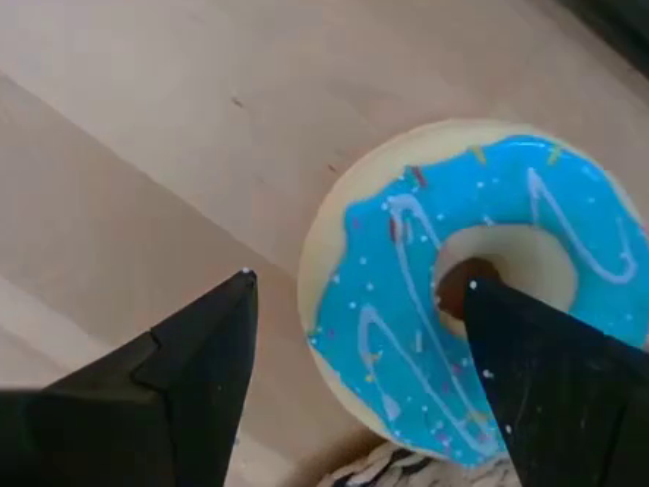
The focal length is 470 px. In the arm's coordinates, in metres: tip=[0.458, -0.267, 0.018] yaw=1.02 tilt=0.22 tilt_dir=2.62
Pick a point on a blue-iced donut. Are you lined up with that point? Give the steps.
Blue-iced donut: at (400, 275)
Spot straight below the gripper: (368, 301)
Offset right in the picture ≈ 0.007 m
Offset up in the picture ≈ 0.008 m
Picture right, in the arm's axes = (cos(yaw), sin(yaw)) = (cos(1.02), sin(1.02)) = (0.523, 0.852)
Picture up, in the arm's axes = (-sin(yaw), cos(yaw)) = (-0.852, 0.523)
Move = offset right * picture right + offset up * picture up = 0.007 * (0.523, 0.852) + 0.008 * (-0.852, 0.523) = (-0.003, 0.010) m
Goal = tip + move = (0.458, -0.267) + (-0.003, 0.010) = (0.455, -0.257) m
Length of the move = sqrt((-0.003)^2 + 0.010^2) = 0.010 m
Lined up (within 0.02 m)? 0.010 < 0.02, so yes
